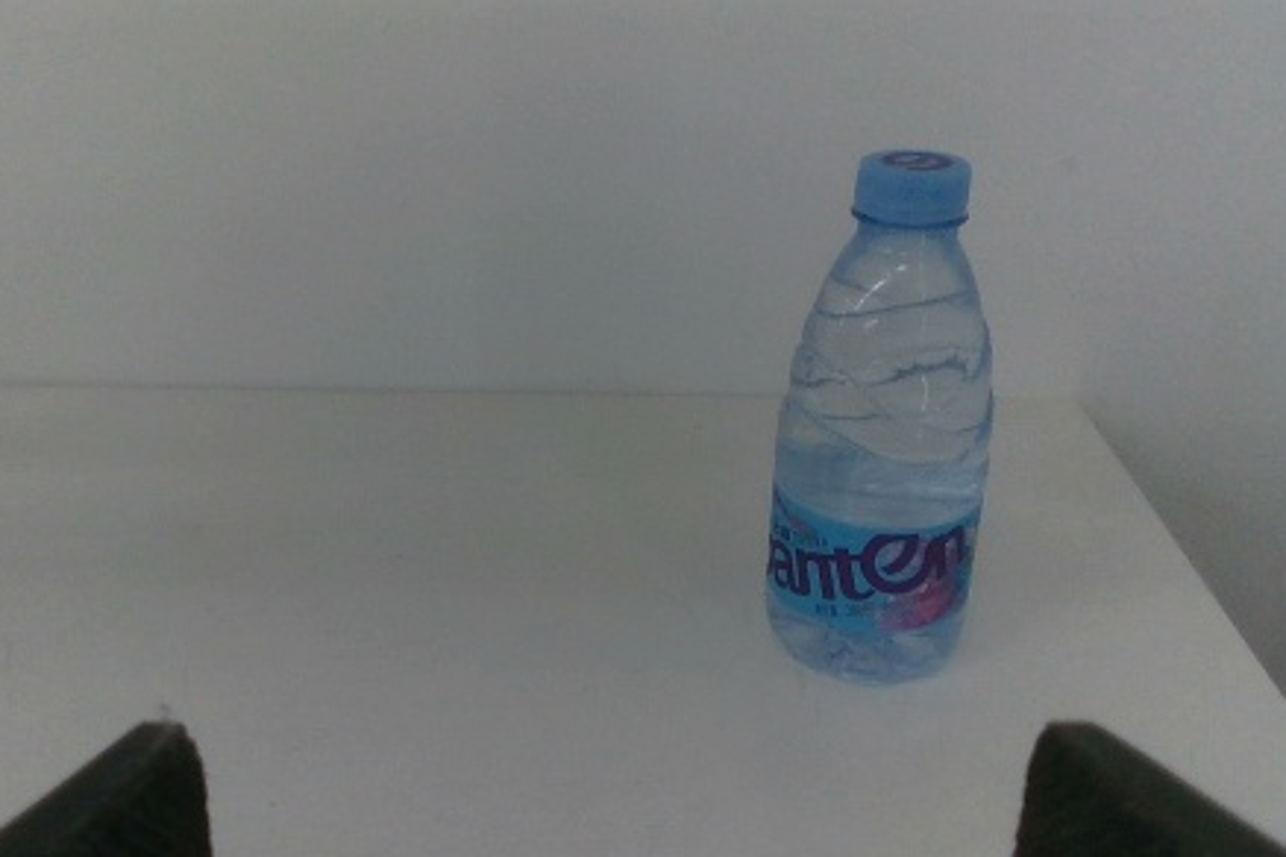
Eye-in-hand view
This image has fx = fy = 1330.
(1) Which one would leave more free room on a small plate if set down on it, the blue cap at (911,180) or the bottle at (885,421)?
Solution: The blue cap
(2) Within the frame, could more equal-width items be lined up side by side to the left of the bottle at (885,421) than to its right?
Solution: Yes
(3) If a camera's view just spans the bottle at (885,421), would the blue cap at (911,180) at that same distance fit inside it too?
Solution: Yes
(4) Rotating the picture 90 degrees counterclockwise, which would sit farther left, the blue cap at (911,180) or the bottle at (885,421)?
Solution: The blue cap
